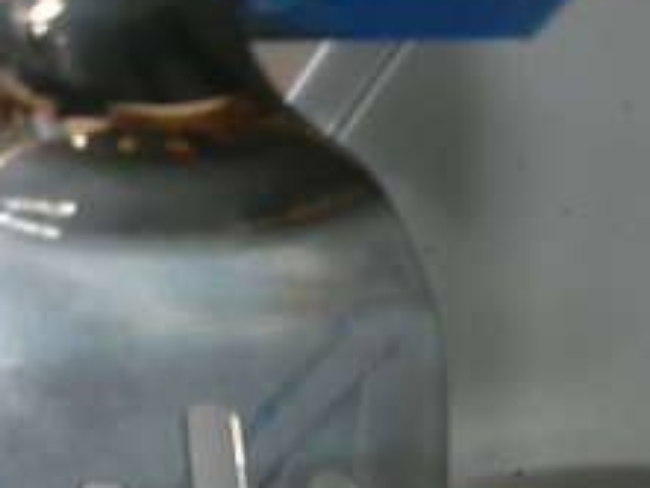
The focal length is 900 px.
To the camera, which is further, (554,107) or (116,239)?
(554,107)

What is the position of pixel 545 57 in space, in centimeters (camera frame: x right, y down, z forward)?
(3.2, -2.7, 12.9)

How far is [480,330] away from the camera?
0.145 m

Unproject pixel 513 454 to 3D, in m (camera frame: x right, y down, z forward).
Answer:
(0.033, 0.037, 0.155)

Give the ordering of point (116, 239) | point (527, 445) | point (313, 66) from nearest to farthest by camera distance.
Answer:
point (116, 239), point (313, 66), point (527, 445)

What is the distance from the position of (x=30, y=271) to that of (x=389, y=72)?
0.212 ft

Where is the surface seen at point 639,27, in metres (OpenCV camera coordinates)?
(0.045, -0.031, 0.129)

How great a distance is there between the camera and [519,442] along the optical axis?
0.154 m

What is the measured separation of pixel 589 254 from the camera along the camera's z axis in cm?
14.1

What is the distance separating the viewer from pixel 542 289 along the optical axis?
0.470 feet

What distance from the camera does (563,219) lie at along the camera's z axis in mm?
139

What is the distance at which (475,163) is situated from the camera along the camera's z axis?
0.135 meters

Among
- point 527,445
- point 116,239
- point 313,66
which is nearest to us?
point 116,239

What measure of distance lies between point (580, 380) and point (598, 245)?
0.025 metres

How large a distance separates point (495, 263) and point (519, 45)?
3.4cm

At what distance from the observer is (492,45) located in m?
0.128

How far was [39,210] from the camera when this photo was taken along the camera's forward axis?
0.083 meters

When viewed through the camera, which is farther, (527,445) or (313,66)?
(527,445)

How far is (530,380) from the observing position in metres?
0.150

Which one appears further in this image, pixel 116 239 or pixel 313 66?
pixel 313 66
